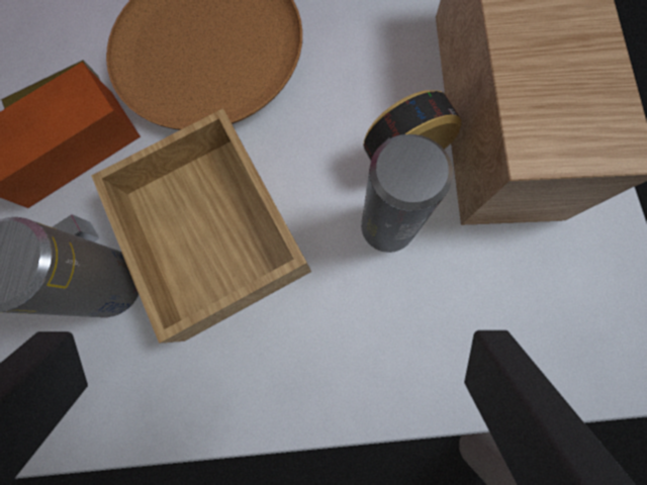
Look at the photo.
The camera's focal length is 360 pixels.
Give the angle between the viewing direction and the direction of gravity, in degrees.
14
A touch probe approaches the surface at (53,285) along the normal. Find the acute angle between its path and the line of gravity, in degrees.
90
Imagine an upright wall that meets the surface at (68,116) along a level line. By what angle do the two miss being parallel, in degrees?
90
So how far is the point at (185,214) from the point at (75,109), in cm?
14.5
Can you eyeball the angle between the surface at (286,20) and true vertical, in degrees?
70
